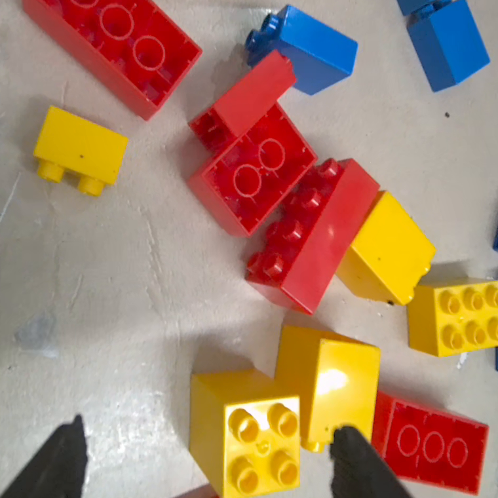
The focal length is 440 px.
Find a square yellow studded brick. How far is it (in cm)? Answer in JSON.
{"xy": [386, 261], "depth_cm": 19.5}
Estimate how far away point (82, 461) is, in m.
0.10
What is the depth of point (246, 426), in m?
0.16
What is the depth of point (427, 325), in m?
0.22
